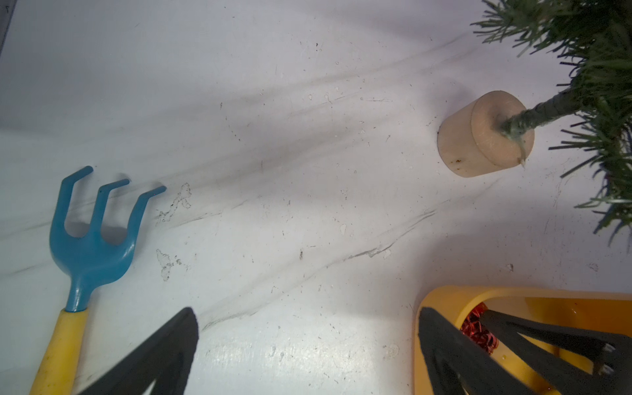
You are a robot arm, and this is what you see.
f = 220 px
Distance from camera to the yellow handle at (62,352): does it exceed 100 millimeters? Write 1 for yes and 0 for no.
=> 1
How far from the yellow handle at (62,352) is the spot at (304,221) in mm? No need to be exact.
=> 223
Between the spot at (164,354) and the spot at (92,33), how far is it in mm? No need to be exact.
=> 304
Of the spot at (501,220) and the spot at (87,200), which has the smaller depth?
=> spot at (87,200)
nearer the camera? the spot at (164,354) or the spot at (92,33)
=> spot at (164,354)
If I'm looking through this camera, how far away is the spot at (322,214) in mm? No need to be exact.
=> 239
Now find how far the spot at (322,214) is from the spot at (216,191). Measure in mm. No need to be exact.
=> 111
